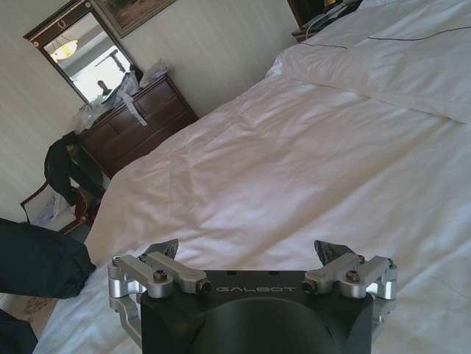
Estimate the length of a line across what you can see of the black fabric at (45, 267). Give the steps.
Physical span ≈ 17.9 cm
Edges: (43, 297), (49, 230)
Apparent span = √((49 - 43)² + (297 - 230)²) = 67 px
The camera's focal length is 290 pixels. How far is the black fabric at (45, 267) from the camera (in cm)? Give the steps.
Depth = focal length × physical span / apparent span = 290 × 17.9 / 67 = 77.5 cm
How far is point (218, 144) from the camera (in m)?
1.100
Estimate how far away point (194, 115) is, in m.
3.031
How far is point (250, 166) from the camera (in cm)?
78.8
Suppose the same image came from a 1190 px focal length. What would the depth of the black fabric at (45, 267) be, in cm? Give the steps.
Depth = focal length × physical span / apparent span = 1190 × 17.9 / 67 = 317.9 cm
